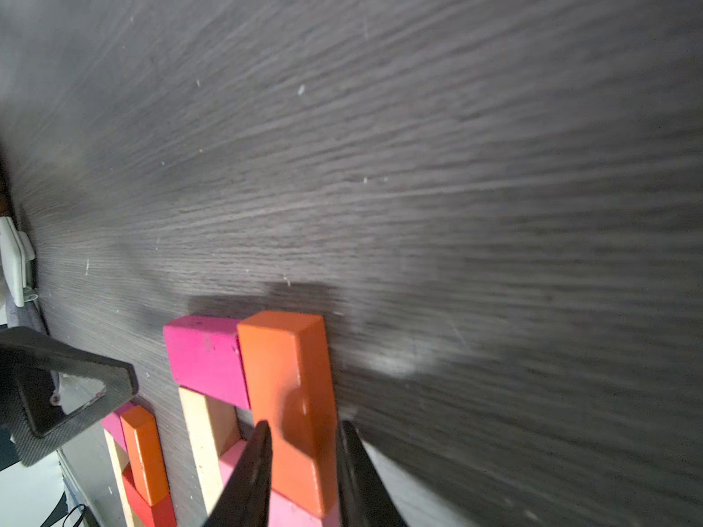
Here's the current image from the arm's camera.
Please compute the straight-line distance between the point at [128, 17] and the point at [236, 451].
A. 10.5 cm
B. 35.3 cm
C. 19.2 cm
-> C
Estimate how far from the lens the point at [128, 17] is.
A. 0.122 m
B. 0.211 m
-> A
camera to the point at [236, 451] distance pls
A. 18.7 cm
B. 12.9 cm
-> B
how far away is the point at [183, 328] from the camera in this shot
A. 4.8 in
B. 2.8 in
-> A
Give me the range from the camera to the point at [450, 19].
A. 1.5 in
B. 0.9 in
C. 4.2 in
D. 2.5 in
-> D
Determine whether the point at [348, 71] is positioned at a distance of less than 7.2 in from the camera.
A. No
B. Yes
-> B
